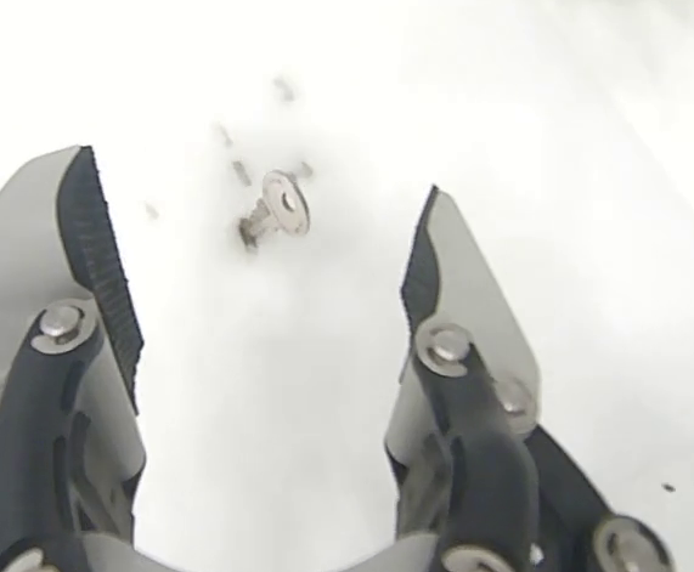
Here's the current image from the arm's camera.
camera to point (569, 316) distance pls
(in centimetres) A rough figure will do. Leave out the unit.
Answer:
18
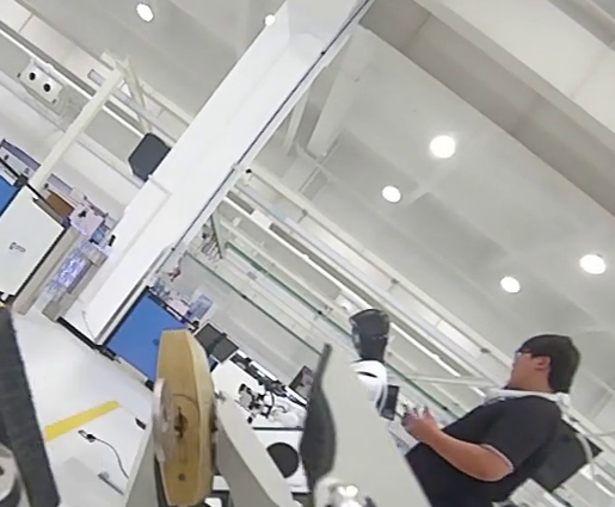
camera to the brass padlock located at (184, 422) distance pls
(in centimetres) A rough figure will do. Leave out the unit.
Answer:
16
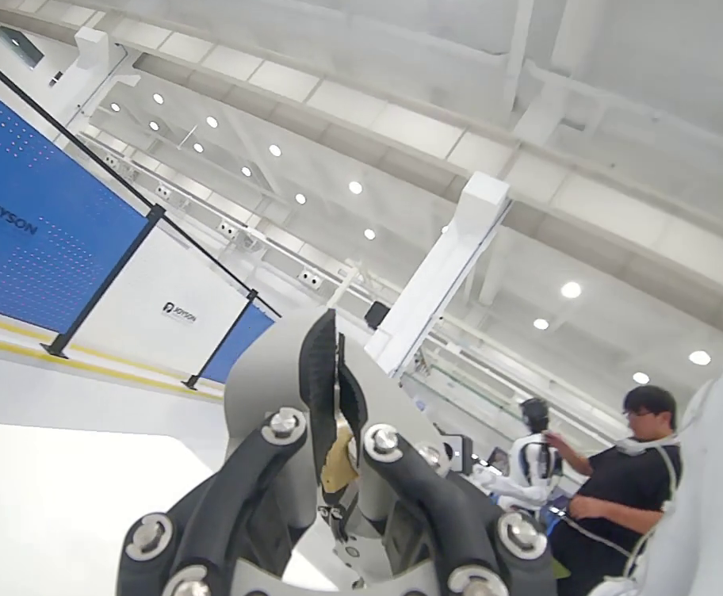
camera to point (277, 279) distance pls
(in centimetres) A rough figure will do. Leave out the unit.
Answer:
730
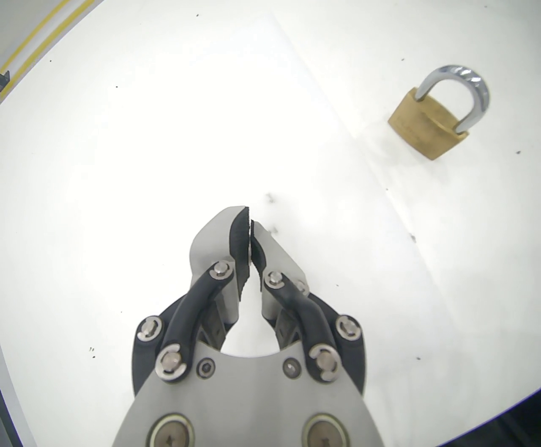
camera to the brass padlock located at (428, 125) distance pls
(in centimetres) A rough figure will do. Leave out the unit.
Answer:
13
